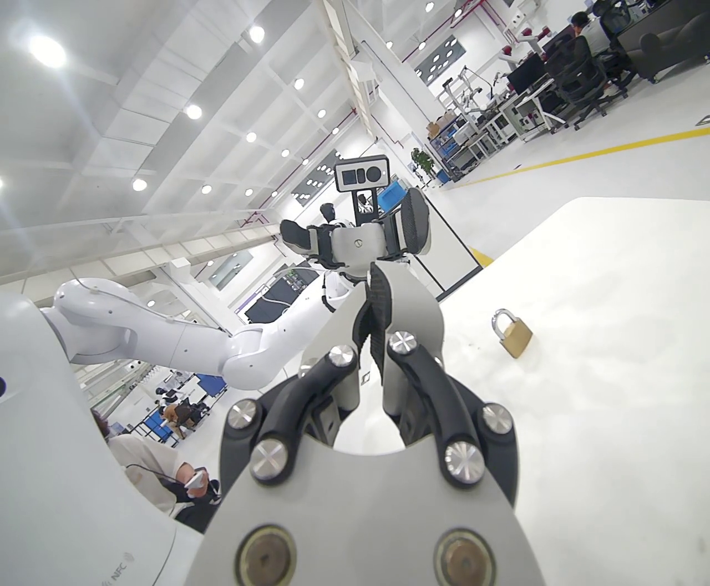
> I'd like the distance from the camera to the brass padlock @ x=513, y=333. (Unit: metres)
0.343
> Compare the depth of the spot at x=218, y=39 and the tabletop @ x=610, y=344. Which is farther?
spot at x=218, y=39
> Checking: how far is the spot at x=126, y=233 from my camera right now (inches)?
153.0
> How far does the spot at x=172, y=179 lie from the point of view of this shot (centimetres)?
390.7
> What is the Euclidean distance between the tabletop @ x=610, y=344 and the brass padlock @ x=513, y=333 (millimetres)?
101
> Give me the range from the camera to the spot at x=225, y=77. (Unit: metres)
3.338
